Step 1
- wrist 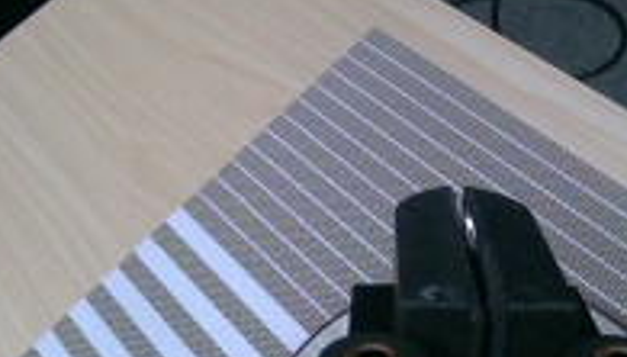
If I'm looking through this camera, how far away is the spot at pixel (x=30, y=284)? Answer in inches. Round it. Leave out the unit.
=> 16
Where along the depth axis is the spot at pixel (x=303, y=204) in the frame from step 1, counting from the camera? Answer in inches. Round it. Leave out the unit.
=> 14
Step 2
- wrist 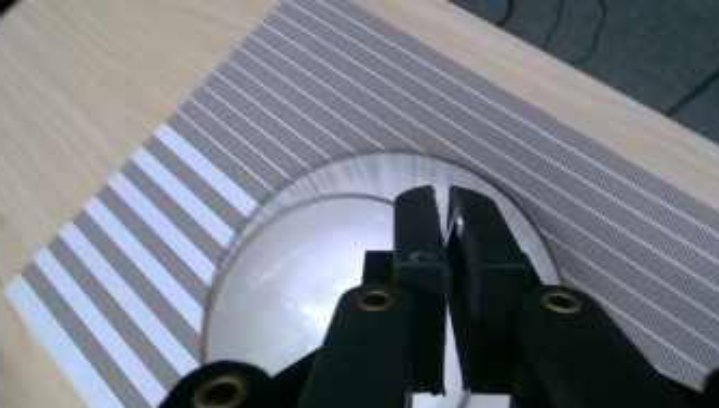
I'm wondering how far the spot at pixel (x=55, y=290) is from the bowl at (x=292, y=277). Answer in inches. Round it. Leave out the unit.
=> 7
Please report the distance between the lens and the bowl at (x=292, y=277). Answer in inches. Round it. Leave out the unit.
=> 9
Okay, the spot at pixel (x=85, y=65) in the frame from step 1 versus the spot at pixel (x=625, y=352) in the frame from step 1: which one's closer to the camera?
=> spot at pixel (x=625, y=352) in the frame from step 1
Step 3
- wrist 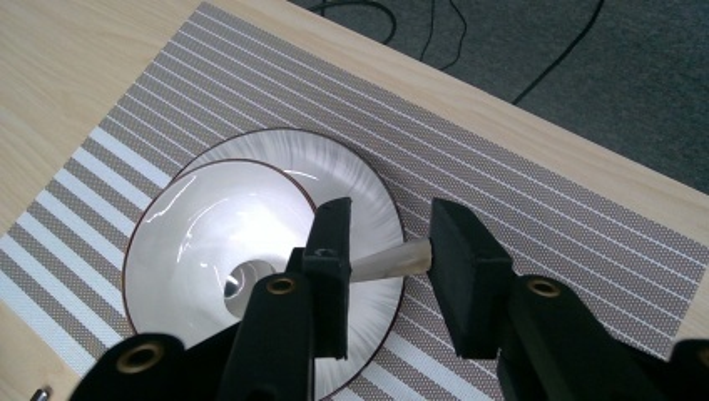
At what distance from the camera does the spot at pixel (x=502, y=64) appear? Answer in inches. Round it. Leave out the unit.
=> 41
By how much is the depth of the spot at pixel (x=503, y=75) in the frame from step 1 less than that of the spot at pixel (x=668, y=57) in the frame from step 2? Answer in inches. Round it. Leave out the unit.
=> 24
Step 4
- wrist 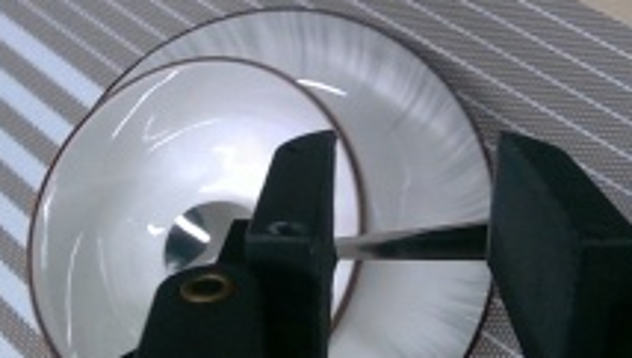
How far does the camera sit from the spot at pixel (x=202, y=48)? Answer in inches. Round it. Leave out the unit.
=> 11
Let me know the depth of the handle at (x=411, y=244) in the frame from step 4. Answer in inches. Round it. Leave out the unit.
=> 6
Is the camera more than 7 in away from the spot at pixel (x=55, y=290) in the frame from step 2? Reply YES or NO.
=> YES
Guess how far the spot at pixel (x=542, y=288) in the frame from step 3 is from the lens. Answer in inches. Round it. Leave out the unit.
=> 3
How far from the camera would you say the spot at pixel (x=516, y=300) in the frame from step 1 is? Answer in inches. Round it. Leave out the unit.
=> 3
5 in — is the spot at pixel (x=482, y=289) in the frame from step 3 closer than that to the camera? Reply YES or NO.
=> YES
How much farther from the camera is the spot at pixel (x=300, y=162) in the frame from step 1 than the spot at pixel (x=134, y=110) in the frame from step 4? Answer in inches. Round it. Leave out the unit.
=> 6
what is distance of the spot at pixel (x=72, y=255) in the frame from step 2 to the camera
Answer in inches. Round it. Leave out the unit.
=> 13
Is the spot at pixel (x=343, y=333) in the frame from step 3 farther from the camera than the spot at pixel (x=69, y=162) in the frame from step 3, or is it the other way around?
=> spot at pixel (x=69, y=162) in the frame from step 3
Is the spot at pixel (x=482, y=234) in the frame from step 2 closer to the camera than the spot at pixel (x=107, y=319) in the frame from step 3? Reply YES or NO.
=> YES
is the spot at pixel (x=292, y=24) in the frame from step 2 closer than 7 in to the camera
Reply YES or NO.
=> NO
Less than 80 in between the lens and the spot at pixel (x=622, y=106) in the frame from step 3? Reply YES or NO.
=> YES
